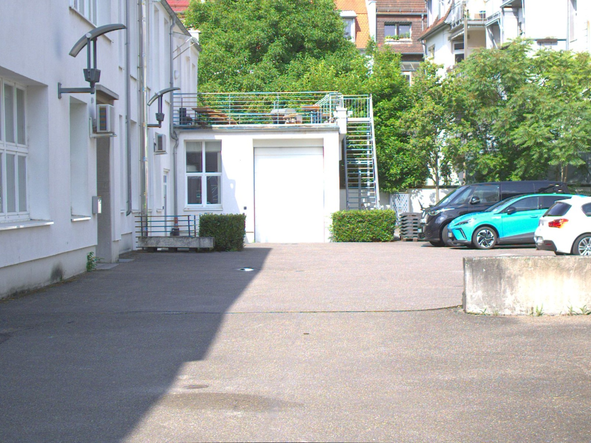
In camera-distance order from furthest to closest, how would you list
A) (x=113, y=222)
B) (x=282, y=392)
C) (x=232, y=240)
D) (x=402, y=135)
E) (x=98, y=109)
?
(x=402, y=135)
(x=232, y=240)
(x=113, y=222)
(x=98, y=109)
(x=282, y=392)

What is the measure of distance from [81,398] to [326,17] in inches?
2639

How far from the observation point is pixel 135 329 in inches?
551

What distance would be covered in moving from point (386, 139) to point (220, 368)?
44246 millimetres

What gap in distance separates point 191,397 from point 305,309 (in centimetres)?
604

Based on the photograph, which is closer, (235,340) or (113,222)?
(235,340)

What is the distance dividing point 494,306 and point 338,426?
713 cm

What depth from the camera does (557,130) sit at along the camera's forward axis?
50.1 metres

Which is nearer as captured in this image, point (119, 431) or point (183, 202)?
point (119, 431)

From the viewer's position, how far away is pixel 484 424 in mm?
8035

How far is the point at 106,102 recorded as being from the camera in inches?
969

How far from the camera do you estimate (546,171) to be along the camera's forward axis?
4978 cm

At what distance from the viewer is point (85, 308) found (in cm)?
1571

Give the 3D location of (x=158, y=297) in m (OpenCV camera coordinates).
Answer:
(-1.90, 1.04, 17.46)

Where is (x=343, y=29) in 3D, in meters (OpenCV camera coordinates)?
(2.87, -11.43, 75.89)

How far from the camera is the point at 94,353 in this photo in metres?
12.1

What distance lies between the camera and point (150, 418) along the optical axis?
865cm

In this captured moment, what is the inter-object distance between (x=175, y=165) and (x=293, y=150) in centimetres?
498

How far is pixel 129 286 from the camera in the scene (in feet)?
64.7

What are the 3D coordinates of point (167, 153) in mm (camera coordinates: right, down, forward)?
(-4127, -2199, 40820)

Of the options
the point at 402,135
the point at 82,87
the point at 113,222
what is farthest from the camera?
the point at 402,135

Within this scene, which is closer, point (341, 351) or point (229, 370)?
point (229, 370)

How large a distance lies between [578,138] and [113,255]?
24691mm
